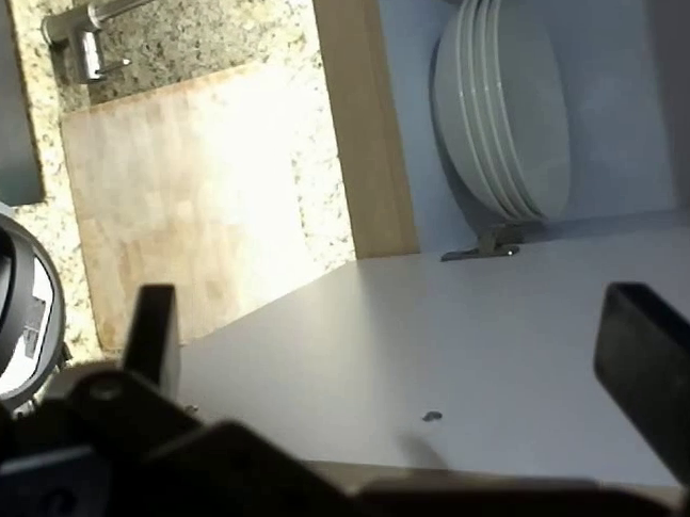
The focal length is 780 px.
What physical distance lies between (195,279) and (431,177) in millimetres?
483

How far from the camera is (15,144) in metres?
1.144

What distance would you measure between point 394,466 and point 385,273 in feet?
1.211

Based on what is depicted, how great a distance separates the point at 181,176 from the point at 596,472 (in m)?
0.911

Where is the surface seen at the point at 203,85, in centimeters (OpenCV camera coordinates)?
(-19.5, -23.8, 105.6)

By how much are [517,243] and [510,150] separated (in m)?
0.085

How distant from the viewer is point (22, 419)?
111mm

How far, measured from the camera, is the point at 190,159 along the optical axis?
1081 millimetres

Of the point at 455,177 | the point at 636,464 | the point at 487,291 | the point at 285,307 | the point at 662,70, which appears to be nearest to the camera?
the point at 636,464

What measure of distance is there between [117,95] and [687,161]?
77.9cm

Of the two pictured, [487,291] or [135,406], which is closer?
[135,406]

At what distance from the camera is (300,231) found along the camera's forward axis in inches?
41.77

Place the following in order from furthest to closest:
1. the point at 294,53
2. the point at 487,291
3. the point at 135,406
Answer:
the point at 294,53 > the point at 487,291 > the point at 135,406

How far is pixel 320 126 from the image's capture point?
1.040 m

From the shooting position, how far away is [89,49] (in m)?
1.139

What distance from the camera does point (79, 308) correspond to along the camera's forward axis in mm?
1165

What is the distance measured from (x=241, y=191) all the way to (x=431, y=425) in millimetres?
785

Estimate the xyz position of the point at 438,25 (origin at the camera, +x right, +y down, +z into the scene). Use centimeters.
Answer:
(9.2, -23.5, 79.8)

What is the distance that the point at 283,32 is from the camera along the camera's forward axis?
1042 millimetres

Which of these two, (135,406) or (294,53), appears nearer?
(135,406)

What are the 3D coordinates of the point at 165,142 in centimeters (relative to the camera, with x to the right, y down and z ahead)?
(-25.6, -16.6, 109.1)

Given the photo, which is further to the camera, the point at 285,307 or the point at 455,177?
the point at 455,177

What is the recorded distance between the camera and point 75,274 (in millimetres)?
1162
